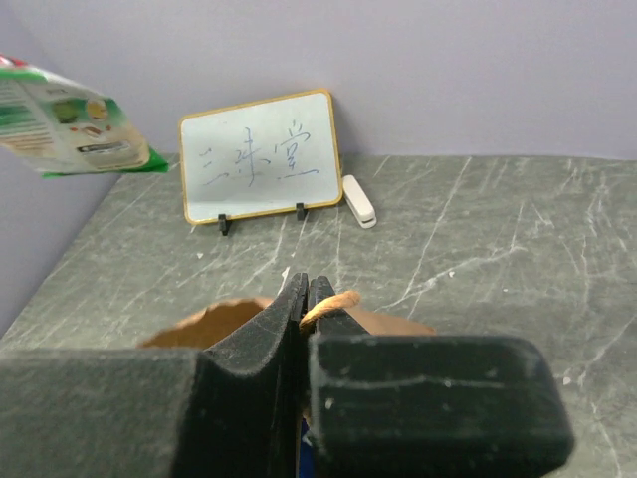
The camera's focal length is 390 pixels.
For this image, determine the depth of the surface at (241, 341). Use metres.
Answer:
Roughly 0.085 m.
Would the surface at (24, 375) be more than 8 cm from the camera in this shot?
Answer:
no
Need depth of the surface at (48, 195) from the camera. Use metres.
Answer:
It's 0.801 m away.
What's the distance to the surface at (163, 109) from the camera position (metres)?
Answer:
0.836 m, roughly.
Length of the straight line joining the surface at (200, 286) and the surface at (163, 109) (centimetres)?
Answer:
About 41.6 cm, straight-line.
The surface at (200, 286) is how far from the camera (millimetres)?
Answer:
Close to 674 mm.
